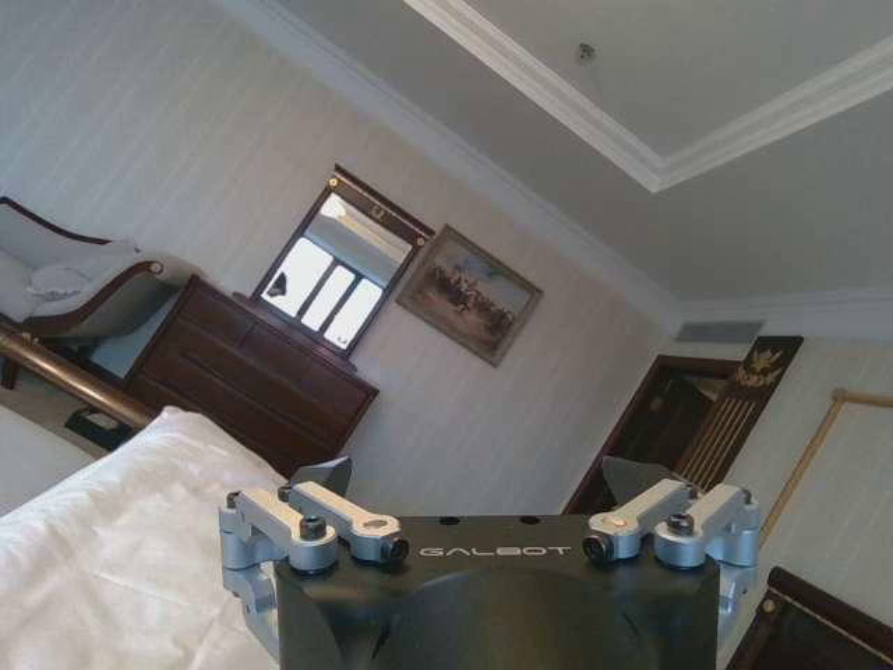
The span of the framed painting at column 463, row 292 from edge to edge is 777 mm.
